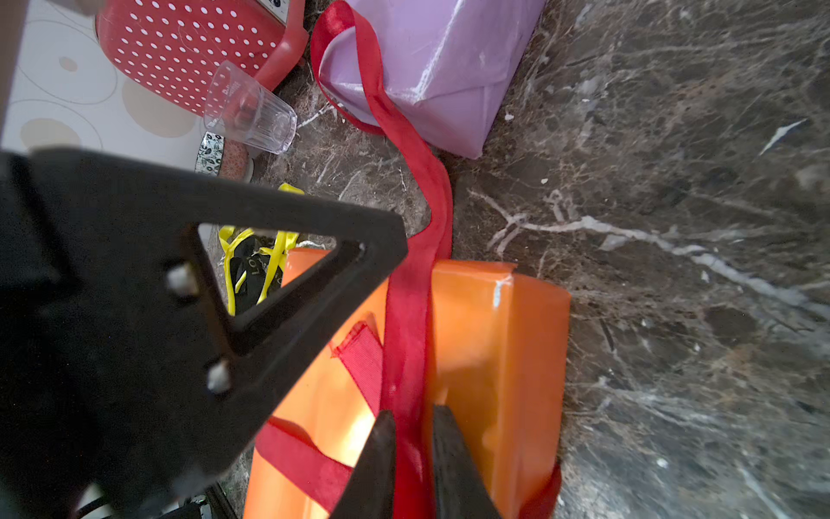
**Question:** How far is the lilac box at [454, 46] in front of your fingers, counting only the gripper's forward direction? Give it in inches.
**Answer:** 5.4 inches

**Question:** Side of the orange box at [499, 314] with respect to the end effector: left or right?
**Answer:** Right

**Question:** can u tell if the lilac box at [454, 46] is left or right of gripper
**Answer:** Right

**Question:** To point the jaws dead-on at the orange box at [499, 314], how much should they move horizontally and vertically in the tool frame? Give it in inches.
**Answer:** Right: 1.0 inches / up: 1.3 inches

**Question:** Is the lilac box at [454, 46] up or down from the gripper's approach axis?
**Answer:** Up

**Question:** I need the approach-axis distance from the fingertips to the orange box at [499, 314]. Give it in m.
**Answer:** 0.012 metres

